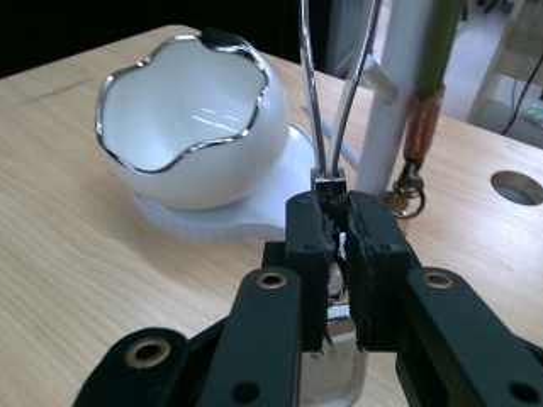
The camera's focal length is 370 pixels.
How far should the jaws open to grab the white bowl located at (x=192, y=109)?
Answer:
The width of the white bowl located at (x=192, y=109) is 12.0cm.
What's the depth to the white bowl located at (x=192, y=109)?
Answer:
The range from the camera to the white bowl located at (x=192, y=109) is 31.0cm.
